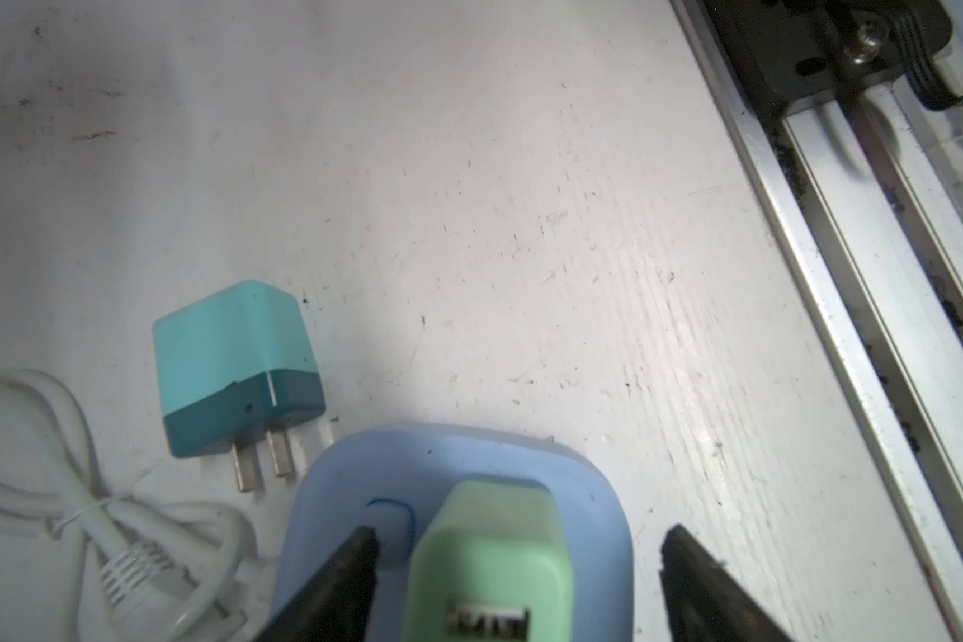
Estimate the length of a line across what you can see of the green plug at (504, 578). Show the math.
Physical span ≈ 2.5 cm
Edges: (409, 573), (573, 583)
Span in the image = √((573 - 409)² + (583 - 573)²) = 164 px
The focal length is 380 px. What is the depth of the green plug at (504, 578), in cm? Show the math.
Depth = focal length · physical span / span in the image = 380 · 2.5 / 164 = 5.8 cm
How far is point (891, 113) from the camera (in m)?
0.143
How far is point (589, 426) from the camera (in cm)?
13.3
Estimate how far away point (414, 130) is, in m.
0.158
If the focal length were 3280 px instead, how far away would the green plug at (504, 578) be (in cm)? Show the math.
Depth = focal length · physical span / span in the image = 3280 · 2.5 / 164 = 50.0 cm
